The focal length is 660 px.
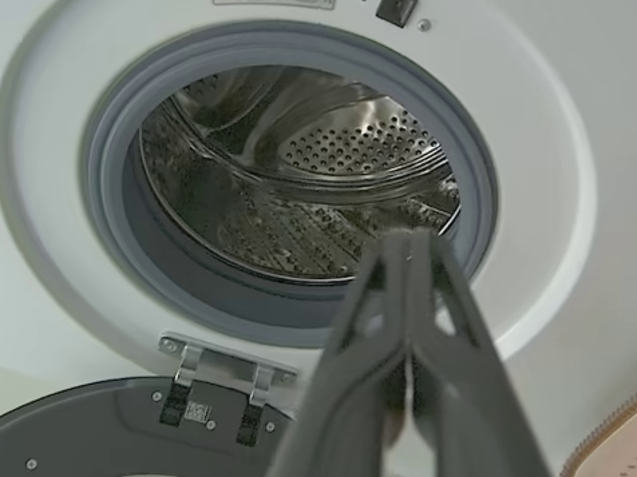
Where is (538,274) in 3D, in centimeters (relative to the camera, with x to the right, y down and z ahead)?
(19.1, 3.2, 56.6)

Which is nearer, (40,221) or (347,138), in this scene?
(40,221)

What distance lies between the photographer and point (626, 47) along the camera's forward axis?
0.41m

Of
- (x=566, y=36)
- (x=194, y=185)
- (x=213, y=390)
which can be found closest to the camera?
(x=566, y=36)

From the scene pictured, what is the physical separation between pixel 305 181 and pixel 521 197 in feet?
1.68

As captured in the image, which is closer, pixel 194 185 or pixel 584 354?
pixel 584 354

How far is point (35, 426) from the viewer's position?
601mm

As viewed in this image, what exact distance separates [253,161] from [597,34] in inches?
25.20

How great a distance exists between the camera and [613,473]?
23.99 inches

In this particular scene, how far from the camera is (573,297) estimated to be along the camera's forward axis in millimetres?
560

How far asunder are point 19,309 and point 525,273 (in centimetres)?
46.1

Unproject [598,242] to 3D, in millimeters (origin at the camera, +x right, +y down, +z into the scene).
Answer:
(226, 3, 516)

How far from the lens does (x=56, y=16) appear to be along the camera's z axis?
1.490 feet

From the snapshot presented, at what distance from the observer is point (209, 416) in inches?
25.56

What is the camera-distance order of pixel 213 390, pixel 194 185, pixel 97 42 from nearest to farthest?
pixel 97 42 → pixel 213 390 → pixel 194 185

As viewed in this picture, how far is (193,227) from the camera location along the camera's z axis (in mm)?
692

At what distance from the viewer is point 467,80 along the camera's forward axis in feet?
1.50

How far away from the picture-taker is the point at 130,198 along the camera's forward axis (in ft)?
1.94

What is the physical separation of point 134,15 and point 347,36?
14.2 cm

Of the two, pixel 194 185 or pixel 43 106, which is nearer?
pixel 43 106

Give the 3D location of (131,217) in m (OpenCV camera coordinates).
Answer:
(-0.160, -0.019, 0.591)

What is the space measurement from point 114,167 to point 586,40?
365mm

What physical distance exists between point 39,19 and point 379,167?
560 mm
